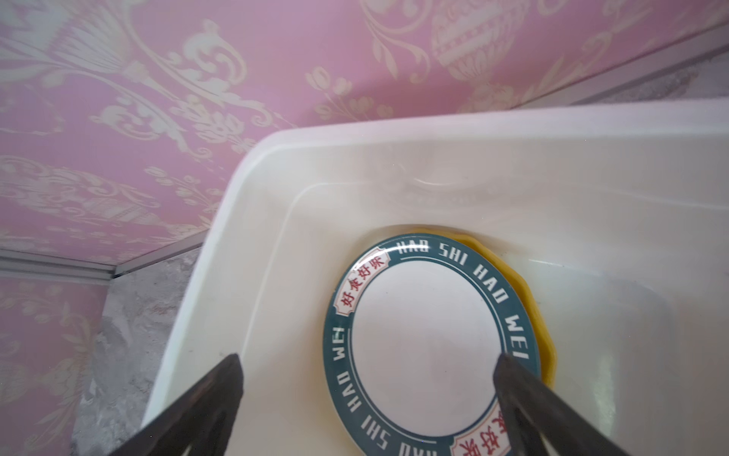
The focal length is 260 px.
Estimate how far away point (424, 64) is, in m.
0.25
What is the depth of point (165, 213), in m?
0.44
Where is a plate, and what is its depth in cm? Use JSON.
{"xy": [426, 314], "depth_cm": 23.8}
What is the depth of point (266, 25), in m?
0.20
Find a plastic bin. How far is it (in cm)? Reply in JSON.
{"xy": [590, 192], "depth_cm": 12.8}
